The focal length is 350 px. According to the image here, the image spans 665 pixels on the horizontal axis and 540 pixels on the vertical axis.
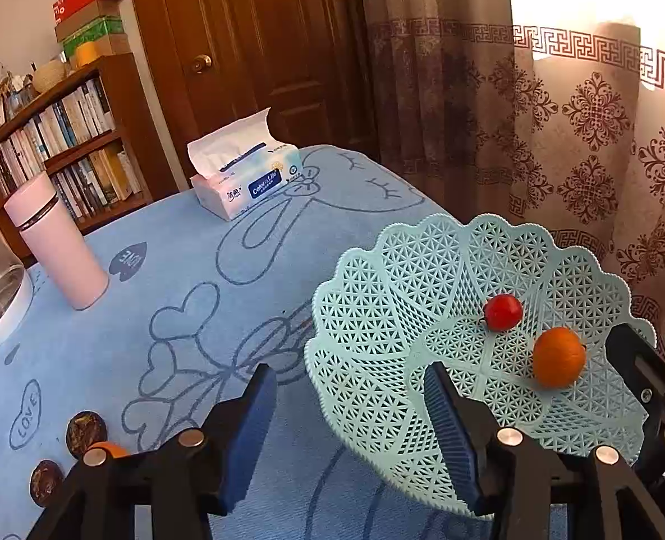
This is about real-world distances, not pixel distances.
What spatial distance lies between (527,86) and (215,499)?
29.61 inches

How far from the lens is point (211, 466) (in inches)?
2.69

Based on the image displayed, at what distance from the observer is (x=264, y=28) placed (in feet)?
3.181

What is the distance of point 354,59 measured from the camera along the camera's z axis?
107.9cm

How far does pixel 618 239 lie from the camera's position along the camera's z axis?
37.2 centimetres

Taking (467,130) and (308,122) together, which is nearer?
(467,130)

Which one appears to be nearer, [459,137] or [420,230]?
[420,230]

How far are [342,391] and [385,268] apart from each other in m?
0.099

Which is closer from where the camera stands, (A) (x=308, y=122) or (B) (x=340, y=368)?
(B) (x=340, y=368)

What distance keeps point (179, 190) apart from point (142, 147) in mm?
292

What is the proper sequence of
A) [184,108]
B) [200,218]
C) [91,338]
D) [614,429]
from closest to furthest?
1. [614,429]
2. [91,338]
3. [200,218]
4. [184,108]

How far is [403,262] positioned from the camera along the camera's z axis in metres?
0.247

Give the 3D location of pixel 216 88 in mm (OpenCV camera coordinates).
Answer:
(-424, -656, 1073)

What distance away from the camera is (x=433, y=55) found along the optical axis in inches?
27.38

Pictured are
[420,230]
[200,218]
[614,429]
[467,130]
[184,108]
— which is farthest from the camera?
[184,108]

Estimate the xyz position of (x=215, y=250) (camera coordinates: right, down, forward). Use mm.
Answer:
(-126, -21, 357)

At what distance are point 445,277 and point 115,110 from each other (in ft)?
3.719

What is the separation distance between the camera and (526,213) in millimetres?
605

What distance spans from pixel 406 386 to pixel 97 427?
231 millimetres

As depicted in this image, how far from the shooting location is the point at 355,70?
110.2cm

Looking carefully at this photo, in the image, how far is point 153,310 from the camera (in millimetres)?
304

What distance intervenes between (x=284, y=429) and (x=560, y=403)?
177 millimetres

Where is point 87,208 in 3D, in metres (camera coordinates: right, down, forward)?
(-0.961, -0.246, 1.087)
